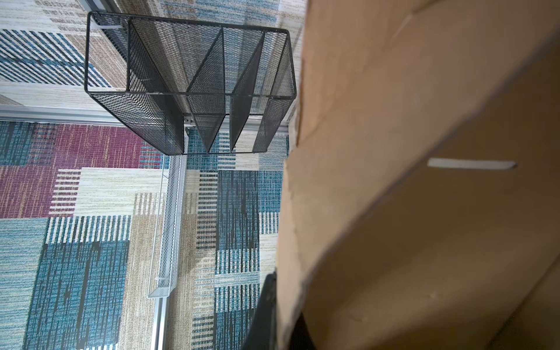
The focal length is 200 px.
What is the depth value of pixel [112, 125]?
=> around 661 millimetres
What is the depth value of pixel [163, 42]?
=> around 360 millimetres
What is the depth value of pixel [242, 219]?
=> around 680 millimetres
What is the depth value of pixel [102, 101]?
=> around 292 millimetres
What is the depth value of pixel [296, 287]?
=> around 68 millimetres
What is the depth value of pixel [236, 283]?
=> around 636 millimetres
